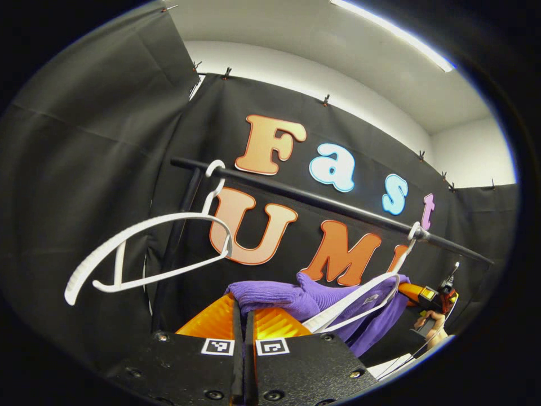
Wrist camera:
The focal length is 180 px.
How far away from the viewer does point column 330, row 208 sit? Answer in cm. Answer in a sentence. The camera is separated from point column 330, row 208 by 22.8 centimeters.
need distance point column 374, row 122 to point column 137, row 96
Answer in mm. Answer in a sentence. The estimated distance from point column 137, row 96 to point column 374, row 122 is 1308 millimeters.
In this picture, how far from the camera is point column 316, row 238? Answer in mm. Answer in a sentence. In this image, the depth of point column 316, row 238 is roughly 690 millimeters.
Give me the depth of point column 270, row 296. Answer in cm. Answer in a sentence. From where the picture was taken, point column 270, row 296 is about 10.8 centimeters away.
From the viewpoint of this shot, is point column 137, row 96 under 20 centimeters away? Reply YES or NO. NO
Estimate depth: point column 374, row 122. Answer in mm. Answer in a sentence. From the viewpoint of this photo, point column 374, row 122 is 952 millimeters away.
